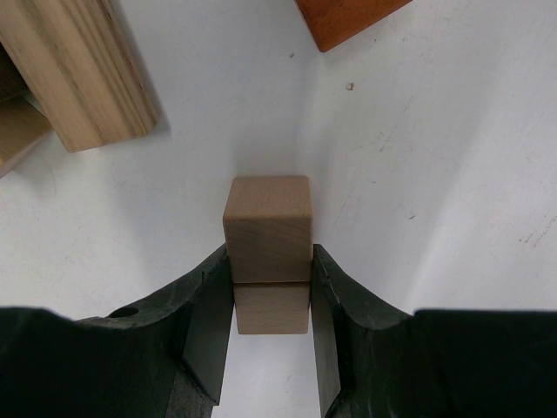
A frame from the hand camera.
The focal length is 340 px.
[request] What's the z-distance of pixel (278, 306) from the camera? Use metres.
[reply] 0.136
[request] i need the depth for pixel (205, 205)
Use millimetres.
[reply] 144
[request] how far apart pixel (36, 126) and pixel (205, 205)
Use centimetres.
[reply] 6.5
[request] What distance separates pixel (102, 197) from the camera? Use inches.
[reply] 5.6
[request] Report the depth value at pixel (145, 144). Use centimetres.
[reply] 12.9
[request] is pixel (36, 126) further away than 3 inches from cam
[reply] Yes.
